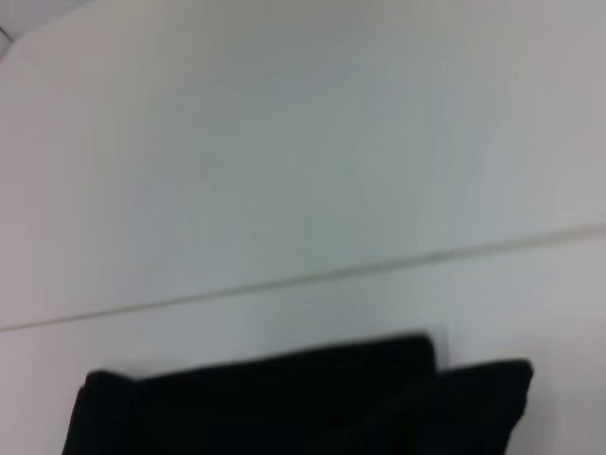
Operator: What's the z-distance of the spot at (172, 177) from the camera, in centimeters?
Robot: That's 51.2 cm.
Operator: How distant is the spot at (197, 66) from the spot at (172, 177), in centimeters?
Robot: roughly 17.0 cm
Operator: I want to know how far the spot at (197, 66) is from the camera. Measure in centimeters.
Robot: Approximately 62.2 cm.
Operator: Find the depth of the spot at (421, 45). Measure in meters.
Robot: It's roughly 0.468 m from the lens.
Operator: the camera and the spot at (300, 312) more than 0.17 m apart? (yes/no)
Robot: yes
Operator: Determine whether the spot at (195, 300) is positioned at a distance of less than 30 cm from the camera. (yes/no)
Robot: no
